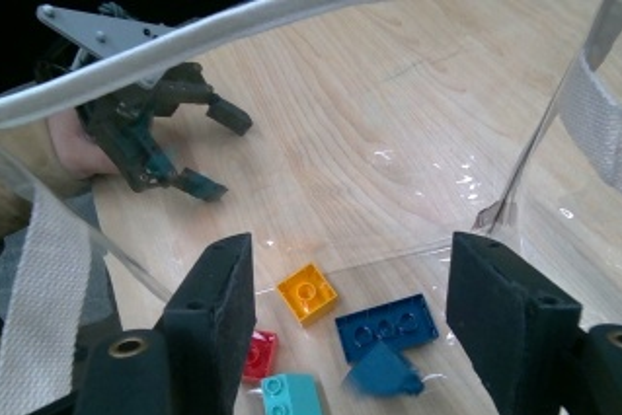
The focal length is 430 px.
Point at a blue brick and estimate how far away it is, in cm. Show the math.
Location: (396, 324)
Endpoints: (342, 341), (429, 316)
Apparent span = √((429 - 342)² + (341 - 316)²) = 91 px
Physical span ≈ 6.0 cm
Depth = focal length · physical span / apparent span = 430 · 6.0 / 91 = 28.4 cm
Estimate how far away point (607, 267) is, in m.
0.298
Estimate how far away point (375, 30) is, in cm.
44.9
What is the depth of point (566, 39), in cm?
41.0
